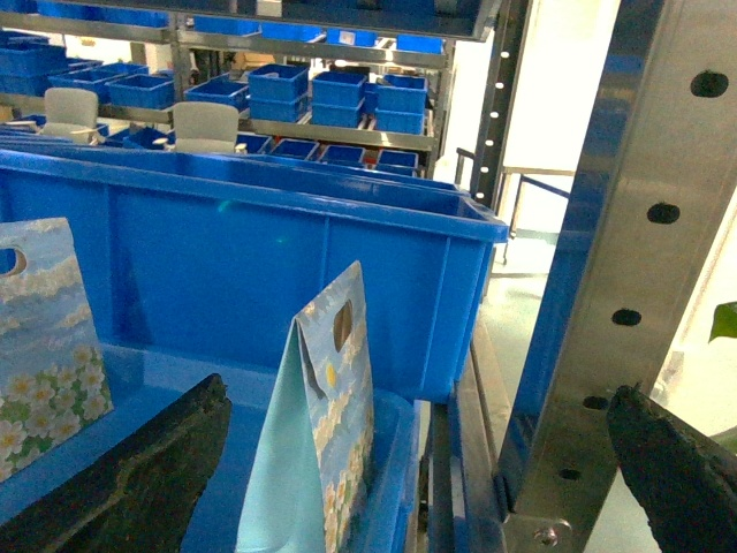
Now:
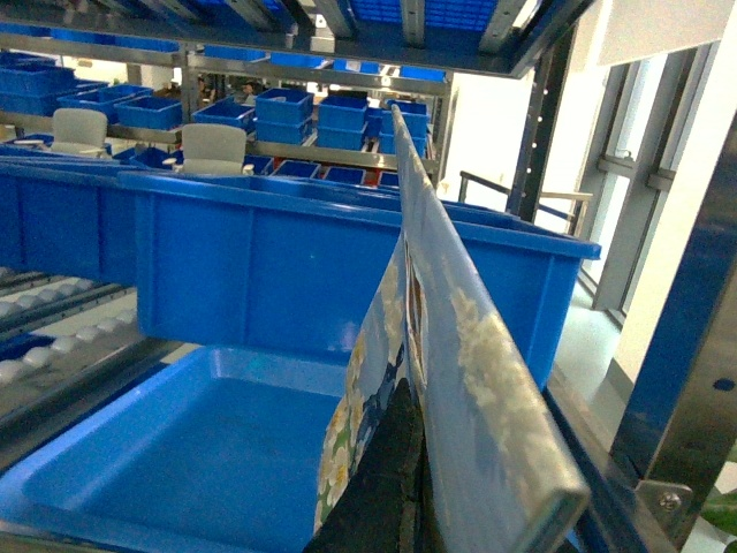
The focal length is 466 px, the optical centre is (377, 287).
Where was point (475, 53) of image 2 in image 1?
[432, 14]
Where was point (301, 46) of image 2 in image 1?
[248, 10]
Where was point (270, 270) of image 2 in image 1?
[135, 255]
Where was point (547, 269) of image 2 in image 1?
[444, 254]
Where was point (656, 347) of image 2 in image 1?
[531, 352]
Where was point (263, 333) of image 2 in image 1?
[135, 326]
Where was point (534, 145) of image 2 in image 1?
[495, 115]
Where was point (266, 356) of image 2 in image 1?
[136, 352]
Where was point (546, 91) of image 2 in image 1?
[505, 53]
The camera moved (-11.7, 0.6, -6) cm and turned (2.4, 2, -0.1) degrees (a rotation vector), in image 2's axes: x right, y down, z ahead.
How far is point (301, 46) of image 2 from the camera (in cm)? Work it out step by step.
Same point in image 1: (248, 10)
Lens distortion: small
With the camera's turn undone = (248, 10) rotated by (-2.4, -2, 0.1) degrees = (234, 33)
Shift in x = 234 - 301 = -67 px
Pixels from centre = 234 - 377 = -143 px
Depth = (focal length * move right - pixels from centre * move ahead) / shift = (466 * (-11.7) - (-143) * (-6)) / (-67) = (-5452.2 - 858) / (-67) = -6310.2 / (-67) = 94.2 cm
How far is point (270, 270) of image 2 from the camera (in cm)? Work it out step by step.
Same point in image 1: (135, 255)
Lens distortion: small
With the camera's turn undone = (135, 255) rotated by (-2.4, -2, 0.1) degrees = (115, 274)
Shift in x = 115 - 270 = -155 px
Pixels from centre = 115 - 377 = -262 px
Depth = (focal length * move right - pixels from centre * move ahead) / shift = (466 * (-11.7) - (-262) * (-6)) / (-155) = (-5452.2 - 1572) / (-155) = -7024.2 / (-155) = 45.3 cm
